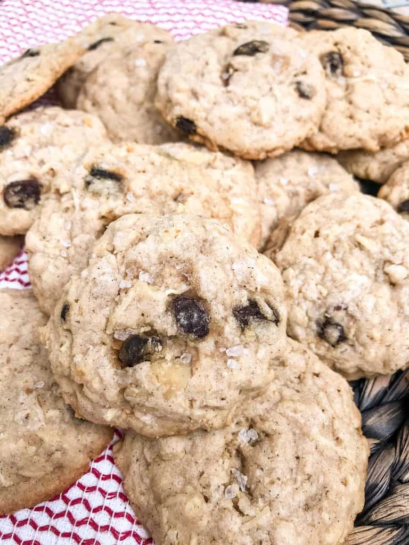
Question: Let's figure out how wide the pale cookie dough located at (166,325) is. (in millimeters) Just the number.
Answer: 66

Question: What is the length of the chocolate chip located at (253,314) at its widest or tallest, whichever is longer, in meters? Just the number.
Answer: 0.013

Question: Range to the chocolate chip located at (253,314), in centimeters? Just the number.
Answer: 20.2

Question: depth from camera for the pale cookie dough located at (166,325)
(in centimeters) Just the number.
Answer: 19.4

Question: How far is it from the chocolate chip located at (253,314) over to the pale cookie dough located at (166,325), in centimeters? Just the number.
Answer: 2.5

